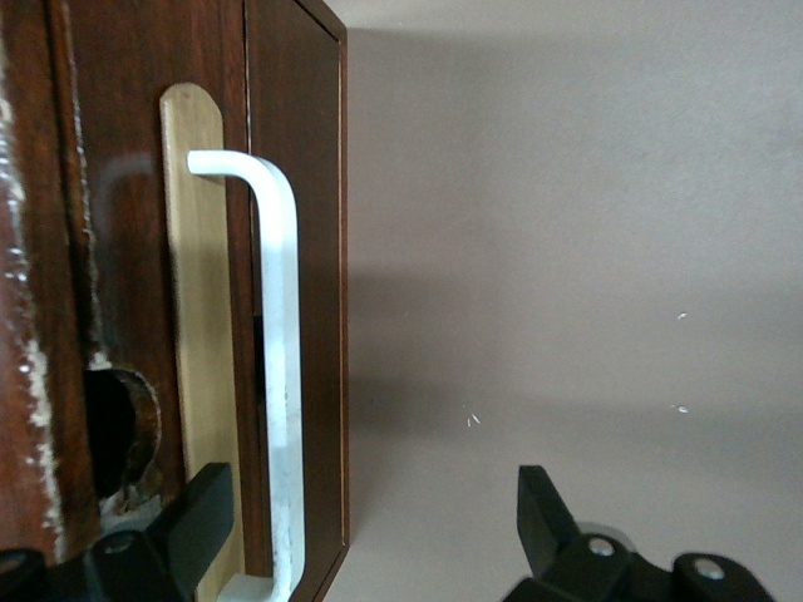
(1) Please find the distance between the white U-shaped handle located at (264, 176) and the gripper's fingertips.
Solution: 109 mm
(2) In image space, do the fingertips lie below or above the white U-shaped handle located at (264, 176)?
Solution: below
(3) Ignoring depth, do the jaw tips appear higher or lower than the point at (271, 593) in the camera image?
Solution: higher
